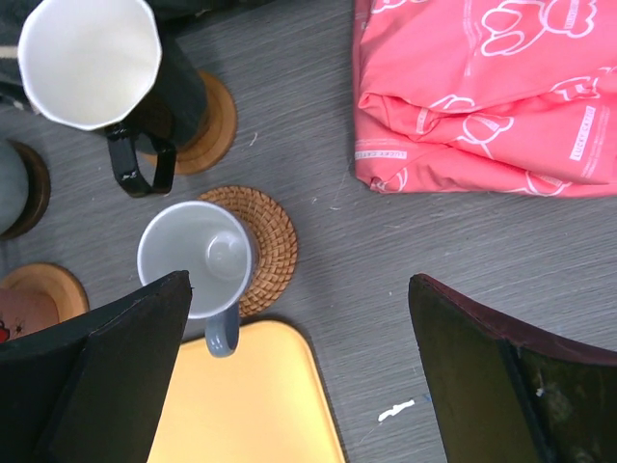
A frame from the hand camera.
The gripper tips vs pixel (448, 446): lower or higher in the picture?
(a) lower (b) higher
(b) higher
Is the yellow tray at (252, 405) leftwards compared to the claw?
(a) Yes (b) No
(a) Yes
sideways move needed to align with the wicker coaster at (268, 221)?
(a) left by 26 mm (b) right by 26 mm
(a) left by 26 mm
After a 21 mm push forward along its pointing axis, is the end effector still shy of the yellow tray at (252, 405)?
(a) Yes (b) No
(b) No
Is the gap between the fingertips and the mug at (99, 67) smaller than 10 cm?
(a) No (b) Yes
(a) No
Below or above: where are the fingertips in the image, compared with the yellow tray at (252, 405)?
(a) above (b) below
(a) above
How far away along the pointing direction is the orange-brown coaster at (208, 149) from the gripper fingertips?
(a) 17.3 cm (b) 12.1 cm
(a) 17.3 cm
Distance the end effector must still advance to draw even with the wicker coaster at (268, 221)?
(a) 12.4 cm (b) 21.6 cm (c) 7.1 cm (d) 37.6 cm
(a) 12.4 cm
